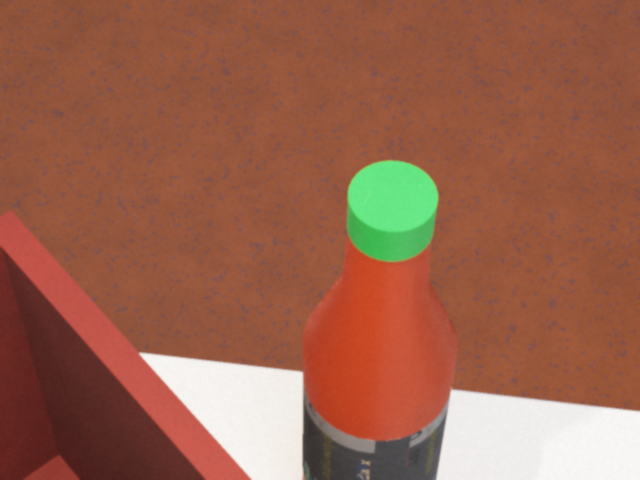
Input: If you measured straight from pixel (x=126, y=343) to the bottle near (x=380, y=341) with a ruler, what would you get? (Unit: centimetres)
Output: 9.2 cm.
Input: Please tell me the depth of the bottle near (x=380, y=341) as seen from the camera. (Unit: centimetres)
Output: 53.3 cm.
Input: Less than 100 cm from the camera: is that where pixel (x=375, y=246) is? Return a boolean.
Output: True
